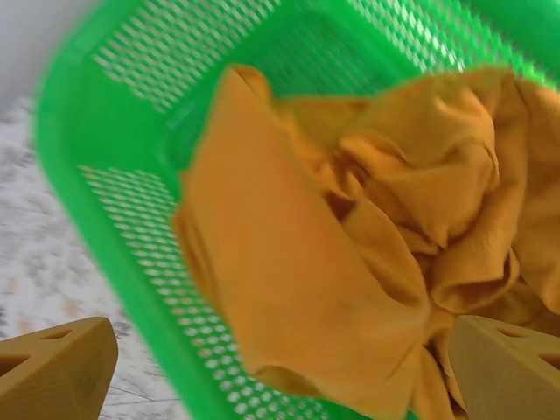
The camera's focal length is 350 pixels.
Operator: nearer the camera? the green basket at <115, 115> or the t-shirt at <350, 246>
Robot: The t-shirt
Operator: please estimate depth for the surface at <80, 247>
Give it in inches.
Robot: 12.8 in
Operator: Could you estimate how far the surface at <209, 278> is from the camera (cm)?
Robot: 21.7 cm
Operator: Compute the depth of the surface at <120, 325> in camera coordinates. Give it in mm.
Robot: 308 mm
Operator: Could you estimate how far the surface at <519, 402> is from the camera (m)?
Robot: 0.069 m
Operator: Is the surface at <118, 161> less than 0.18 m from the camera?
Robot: No
